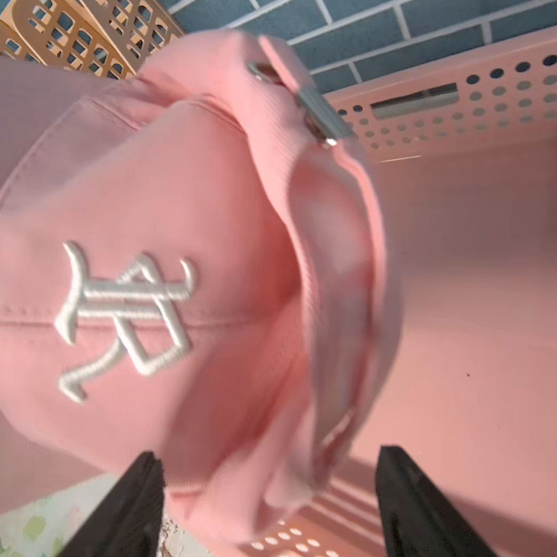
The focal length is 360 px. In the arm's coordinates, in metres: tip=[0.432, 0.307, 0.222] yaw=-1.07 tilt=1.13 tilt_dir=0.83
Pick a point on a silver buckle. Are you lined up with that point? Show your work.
Silver buckle: at (320, 109)
Going straight down, the gripper lands at: (439, 486)
Gap right in the picture ≈ 0.037 m (measured parallel to the ground, though from here the point appears left of the landing spot)
Gap up in the picture ≈ 0.079 m
Picture right, in the arm's axes = (cos(yaw), sin(yaw)) = (cos(-1.07), sin(-1.07)) = (0.480, -0.877)
Picture up, in the arm's axes = (-sin(yaw), cos(yaw)) = (0.877, 0.480)
Move = gap right × picture right + gap up × picture up = 0.037 × (0.480, -0.877) + 0.079 × (0.877, 0.480) = (0.087, 0.005) m
New position = tip + move = (0.432, 0.307) + (0.087, 0.005) = (0.519, 0.312) m
Length of the move = √(0.087² + 0.005²) = 0.087 m
Lined up (within 0.02 m)? 0.087 ≥ 0.02, so no
